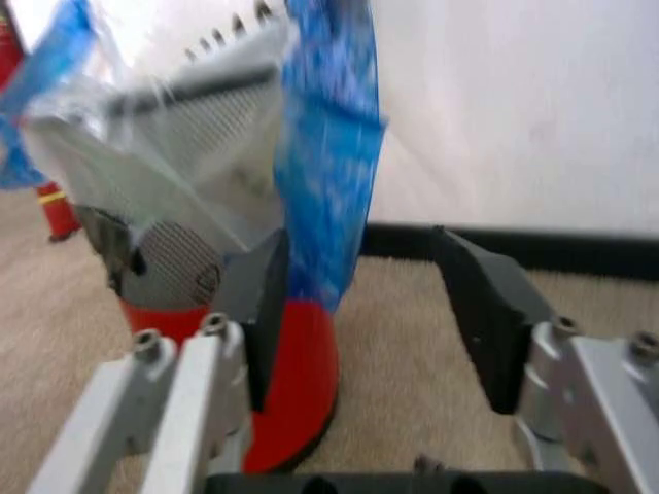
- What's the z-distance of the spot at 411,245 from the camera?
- ~562 mm
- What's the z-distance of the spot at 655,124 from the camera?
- ~385 mm
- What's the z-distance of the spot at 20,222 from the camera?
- ~1146 mm
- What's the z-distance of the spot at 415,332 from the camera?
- ~436 mm
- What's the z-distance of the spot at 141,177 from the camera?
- ~202 mm
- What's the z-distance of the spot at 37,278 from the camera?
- ~756 mm
